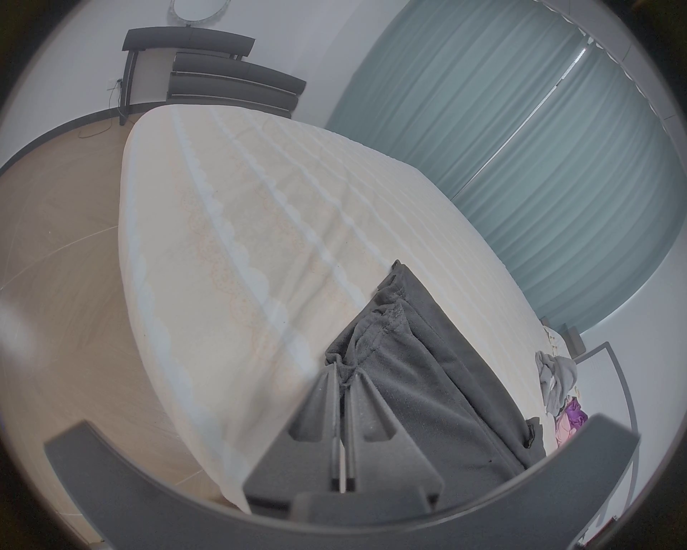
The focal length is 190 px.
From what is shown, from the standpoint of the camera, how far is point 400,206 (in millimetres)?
395

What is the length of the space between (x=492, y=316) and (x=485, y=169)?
142.3cm

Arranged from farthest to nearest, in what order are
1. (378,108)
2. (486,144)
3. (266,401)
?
1. (378,108)
2. (486,144)
3. (266,401)

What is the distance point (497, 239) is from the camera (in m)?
1.206

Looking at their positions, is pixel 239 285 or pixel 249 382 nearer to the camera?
pixel 249 382

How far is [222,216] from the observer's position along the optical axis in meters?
0.147

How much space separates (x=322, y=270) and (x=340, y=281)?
2.0cm

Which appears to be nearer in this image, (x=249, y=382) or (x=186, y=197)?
(x=249, y=382)

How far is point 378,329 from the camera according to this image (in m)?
0.153

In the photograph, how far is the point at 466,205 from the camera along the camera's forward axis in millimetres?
1288

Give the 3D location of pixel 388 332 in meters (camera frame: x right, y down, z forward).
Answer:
(0.041, 0.051, 0.157)

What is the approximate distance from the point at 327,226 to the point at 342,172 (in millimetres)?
201

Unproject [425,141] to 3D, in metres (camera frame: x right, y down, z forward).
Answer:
(0.724, -1.162, 1.314)

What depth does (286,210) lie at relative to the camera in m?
0.195

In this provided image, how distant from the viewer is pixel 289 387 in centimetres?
10.3

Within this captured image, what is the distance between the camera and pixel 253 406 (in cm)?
8.7

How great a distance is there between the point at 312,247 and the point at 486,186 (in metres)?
1.640

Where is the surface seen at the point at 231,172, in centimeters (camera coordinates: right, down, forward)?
(-13.2, -12.2, 18.3)

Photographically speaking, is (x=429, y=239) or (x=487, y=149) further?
(x=487, y=149)

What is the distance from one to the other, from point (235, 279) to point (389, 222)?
0.858 feet

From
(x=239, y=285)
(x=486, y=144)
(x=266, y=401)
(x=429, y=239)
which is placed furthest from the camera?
(x=486, y=144)

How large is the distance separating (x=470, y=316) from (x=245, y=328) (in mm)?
335

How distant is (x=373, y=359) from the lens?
0.137 meters
